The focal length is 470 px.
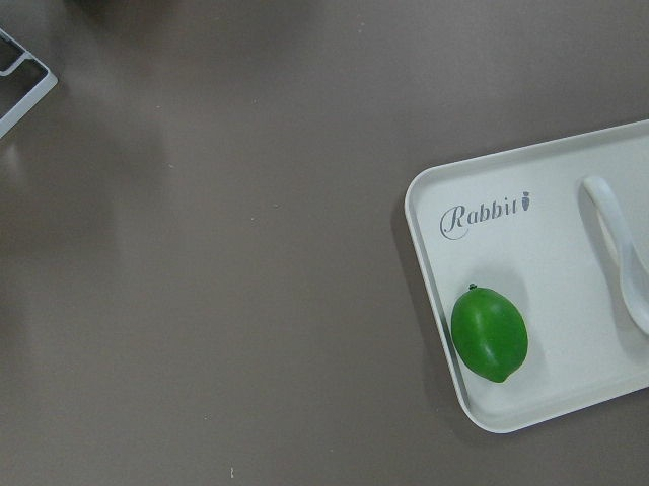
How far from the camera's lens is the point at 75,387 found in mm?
352

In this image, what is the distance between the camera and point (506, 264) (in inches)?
15.84

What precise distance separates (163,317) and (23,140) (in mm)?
183

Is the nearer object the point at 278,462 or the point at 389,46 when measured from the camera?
the point at 278,462

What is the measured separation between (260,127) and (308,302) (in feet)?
0.504

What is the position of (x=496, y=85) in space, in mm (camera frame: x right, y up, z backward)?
(157, 147, -431)

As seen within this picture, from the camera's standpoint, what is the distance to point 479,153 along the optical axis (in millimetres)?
418

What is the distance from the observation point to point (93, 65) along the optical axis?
393mm

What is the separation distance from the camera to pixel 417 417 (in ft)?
1.232

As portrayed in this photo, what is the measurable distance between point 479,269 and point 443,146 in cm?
11.2

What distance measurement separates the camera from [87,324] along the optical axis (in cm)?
36.0

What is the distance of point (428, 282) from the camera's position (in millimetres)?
380

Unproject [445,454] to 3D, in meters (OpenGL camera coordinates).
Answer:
(0.096, -0.165, -0.373)

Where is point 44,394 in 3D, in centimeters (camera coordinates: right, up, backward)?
(-20.8, -11.0, -34.9)

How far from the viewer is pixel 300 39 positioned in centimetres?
41.7

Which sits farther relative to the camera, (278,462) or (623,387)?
(623,387)

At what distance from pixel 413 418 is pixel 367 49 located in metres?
0.319

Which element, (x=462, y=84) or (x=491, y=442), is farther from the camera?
(x=462, y=84)

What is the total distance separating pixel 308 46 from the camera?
1.368 feet

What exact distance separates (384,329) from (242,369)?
0.117 m

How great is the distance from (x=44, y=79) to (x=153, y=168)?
4.43 inches
